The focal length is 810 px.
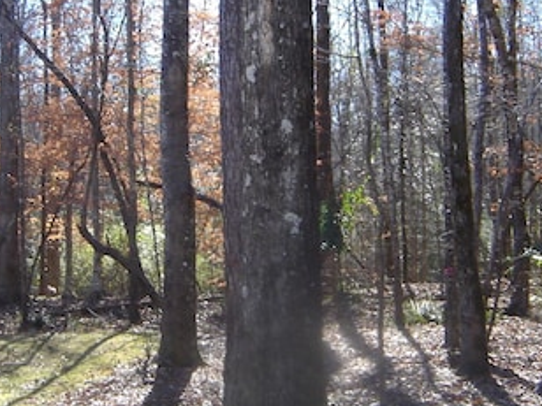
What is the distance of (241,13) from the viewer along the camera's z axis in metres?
4.74

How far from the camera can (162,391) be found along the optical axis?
7.75 metres

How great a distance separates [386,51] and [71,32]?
24.4 feet

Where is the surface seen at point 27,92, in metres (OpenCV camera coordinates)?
(-6.04, -2.75, 20.06)

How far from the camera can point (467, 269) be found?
7.48m

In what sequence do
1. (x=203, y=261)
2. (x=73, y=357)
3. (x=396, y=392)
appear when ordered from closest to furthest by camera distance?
1. (x=396, y=392)
2. (x=73, y=357)
3. (x=203, y=261)

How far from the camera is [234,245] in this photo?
4772 mm

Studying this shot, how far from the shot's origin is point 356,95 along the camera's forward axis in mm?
18697

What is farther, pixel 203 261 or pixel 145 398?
pixel 203 261

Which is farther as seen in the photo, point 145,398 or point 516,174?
point 516,174

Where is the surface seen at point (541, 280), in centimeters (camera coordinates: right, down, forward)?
(380, 109, 1154)

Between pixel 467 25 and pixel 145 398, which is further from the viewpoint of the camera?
pixel 467 25

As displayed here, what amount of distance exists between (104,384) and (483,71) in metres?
6.02

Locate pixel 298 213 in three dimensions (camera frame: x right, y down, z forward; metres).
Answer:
(0.16, 0.06, 4.70)

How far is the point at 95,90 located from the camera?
51.6 ft

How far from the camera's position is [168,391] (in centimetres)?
772

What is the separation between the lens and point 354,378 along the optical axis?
806 cm

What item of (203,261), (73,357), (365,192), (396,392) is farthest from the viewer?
(203,261)

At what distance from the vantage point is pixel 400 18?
47.1 ft

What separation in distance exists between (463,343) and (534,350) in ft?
6.91

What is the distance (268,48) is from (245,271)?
1.30 m

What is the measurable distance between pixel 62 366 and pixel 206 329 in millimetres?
3440

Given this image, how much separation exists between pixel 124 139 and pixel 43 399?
9471 millimetres
